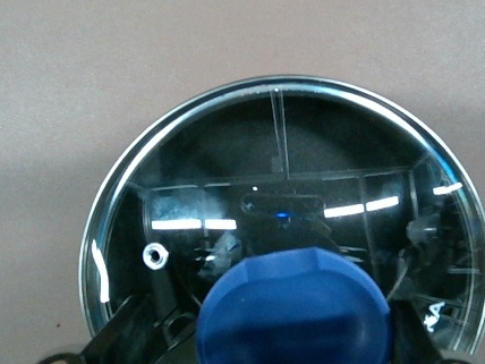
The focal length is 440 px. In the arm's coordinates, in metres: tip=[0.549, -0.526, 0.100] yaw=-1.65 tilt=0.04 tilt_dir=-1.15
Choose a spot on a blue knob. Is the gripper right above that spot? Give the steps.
Blue knob: at (294, 337)
Where the gripper would land: (271, 327)
Offset right in the picture ≈ 0.008 m
Offset up in the picture ≈ 0.007 m (measured parallel to the ground, though from here the point appears below the landing spot)
Picture right, in the arm's axes = (cos(yaw), sin(yaw)) = (cos(-1.65), sin(-1.65)) = (-0.079, -0.997)
Picture up, in the arm's axes = (-sin(yaw), cos(yaw)) = (0.997, -0.079)
Move = offset right × picture right + offset up × picture up = 0.008 × (-0.079, -0.997) + 0.007 × (0.997, -0.079) = (0.006, -0.009) m
Goal = tip + move = (0.549, -0.526) + (0.006, -0.009) = (0.555, -0.535) m
Distance to move = √(0.006² + (-0.009)²) = 0.011 m
Lined up (within 0.02 m)? 0.011 < 0.02, so yes
